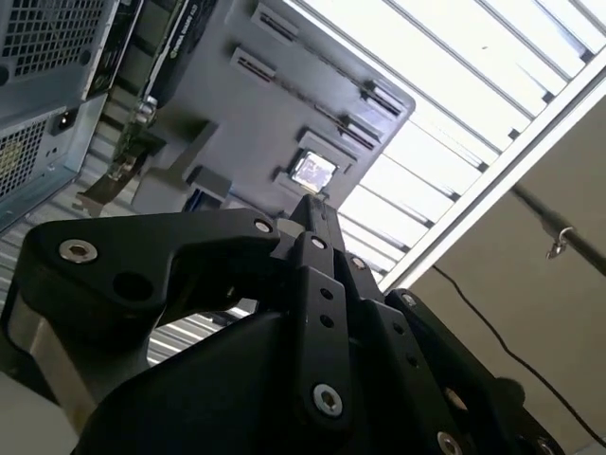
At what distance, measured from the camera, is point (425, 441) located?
0.062 metres

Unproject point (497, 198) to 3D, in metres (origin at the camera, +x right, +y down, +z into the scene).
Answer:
(0.203, -0.029, 0.387)

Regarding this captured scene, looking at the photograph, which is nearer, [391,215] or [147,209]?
[147,209]

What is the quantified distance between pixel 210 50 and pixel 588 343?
1.916 meters

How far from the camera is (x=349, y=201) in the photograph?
1.288 feet

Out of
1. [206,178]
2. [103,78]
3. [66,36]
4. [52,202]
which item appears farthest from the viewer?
[52,202]

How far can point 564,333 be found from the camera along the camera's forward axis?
1529 millimetres

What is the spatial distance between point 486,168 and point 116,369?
0.384 meters

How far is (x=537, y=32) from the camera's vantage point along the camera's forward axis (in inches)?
12.16

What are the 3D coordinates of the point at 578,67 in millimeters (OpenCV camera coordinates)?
(240, -139, 323)

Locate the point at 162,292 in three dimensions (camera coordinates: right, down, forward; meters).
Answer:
(-0.027, 0.012, 0.071)

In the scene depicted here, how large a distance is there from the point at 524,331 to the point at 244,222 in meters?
1.743

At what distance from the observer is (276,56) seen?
0.311m

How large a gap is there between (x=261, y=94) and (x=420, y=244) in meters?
0.234

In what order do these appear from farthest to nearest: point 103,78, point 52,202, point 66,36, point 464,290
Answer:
point 464,290 → point 52,202 → point 103,78 → point 66,36

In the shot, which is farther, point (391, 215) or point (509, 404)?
point (391, 215)

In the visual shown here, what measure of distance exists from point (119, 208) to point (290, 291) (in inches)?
14.20

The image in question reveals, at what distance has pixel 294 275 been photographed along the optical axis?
98 mm

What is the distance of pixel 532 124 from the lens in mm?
347

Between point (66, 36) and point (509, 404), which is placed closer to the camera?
point (509, 404)

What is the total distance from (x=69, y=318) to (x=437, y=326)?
9.1 cm

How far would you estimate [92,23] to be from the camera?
0.787ft

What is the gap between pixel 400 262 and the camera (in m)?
0.432
